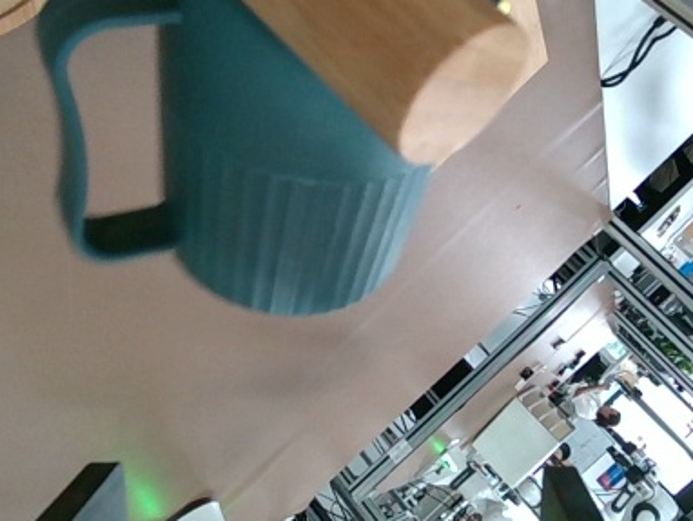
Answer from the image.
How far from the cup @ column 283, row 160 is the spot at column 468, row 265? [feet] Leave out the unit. 3.8
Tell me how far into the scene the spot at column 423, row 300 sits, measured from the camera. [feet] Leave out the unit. 4.0
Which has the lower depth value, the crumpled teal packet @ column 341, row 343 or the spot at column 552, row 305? Can't see any crumpled teal packet.
